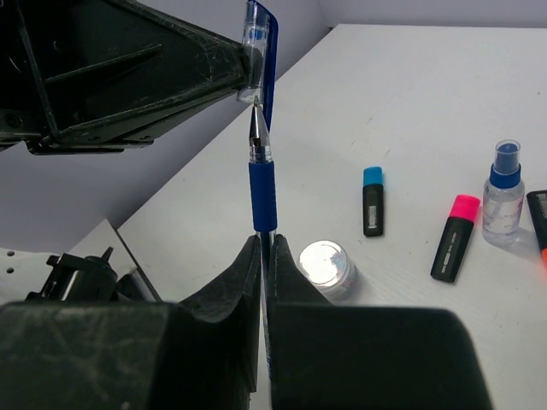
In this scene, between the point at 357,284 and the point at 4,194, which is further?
the point at 4,194

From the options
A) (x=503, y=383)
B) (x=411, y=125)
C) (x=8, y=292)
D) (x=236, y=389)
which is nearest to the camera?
(x=236, y=389)

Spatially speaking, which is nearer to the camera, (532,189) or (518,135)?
(532,189)

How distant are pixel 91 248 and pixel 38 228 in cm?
9.8

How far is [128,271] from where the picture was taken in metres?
0.56

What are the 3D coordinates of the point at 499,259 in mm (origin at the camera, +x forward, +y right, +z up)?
(340, 224, -58)

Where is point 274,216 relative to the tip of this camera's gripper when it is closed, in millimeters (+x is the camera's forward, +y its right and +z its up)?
(-12, 3, 13)

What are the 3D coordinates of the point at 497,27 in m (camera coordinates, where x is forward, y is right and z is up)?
(0.562, 0.367, 0.296)

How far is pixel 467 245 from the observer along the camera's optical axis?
35.5 cm

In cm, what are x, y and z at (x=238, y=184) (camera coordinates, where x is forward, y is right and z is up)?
(59.0, -7.4, 3.1)

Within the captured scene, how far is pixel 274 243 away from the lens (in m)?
0.13

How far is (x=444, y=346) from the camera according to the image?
31mm

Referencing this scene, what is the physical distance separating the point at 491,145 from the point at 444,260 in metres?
0.18

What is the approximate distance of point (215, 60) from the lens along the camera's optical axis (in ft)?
0.40

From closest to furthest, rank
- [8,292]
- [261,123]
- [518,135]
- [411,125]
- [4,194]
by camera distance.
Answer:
1. [261,123]
2. [8,292]
3. [518,135]
4. [411,125]
5. [4,194]

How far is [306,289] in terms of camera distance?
8.7 cm

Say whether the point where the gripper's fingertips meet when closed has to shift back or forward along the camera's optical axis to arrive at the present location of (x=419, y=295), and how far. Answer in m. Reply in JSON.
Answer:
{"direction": "forward", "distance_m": 0.202}

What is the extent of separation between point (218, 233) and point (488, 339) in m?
0.38

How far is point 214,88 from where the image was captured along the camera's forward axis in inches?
4.90

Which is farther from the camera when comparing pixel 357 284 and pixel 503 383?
pixel 357 284

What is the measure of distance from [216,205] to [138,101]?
45.4 centimetres

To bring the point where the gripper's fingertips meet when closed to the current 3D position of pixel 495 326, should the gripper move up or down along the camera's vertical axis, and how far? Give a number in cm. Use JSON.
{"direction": "down", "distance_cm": 9.6}

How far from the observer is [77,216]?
2.155 feet

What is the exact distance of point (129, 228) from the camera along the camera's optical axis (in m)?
0.65

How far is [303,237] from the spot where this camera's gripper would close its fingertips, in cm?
31.6

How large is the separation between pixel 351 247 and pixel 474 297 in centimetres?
14.3

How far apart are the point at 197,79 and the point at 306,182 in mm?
406
